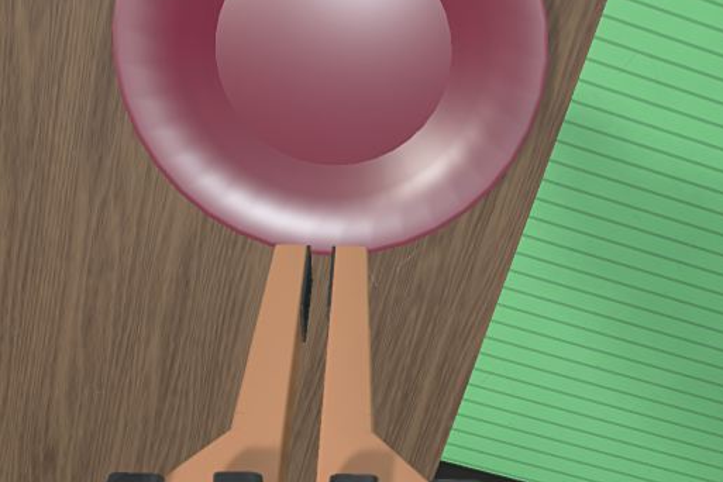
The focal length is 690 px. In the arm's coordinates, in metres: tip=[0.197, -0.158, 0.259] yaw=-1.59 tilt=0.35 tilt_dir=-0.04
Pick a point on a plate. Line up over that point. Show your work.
Plate: pixel (330, 38)
Going straight down, the gripper lands at: (353, 55)
Error right in the picture ≈ -0.011 m
Error up in the picture ≈ 0.008 m
Picture right, in the arm's axes = (cos(yaw), sin(yaw)) = (cos(-1.59), sin(-1.59)) = (-0.019, -1.000)
Picture up, in the arm's axes = (-sin(yaw), cos(yaw)) = (1.000, -0.019)
Move = error right × picture right + error up × picture up = -0.011 × (-0.019, -1.000) + 0.008 × (1.000, -0.019) = (0.008, 0.011) m
New position = tip + move = (0.197, -0.158) + (0.008, 0.011) = (0.205, -0.147) m
Distance to move = √(0.008² + 0.011²) = 0.014 m
Lined up before the move (within 0.02 m)? 0.014 < 0.02, so yes
